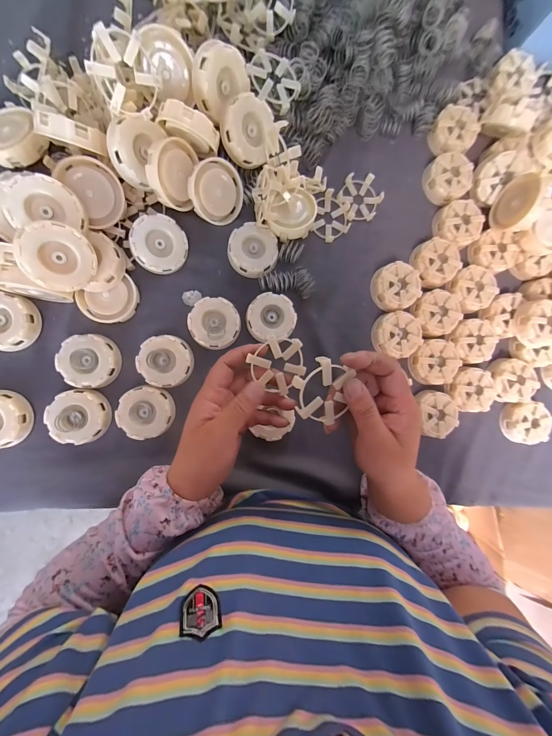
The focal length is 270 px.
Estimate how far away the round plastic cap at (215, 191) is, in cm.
33.3
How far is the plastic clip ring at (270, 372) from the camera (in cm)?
27.8
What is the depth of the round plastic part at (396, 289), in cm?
38.9
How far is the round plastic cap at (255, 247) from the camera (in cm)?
36.4
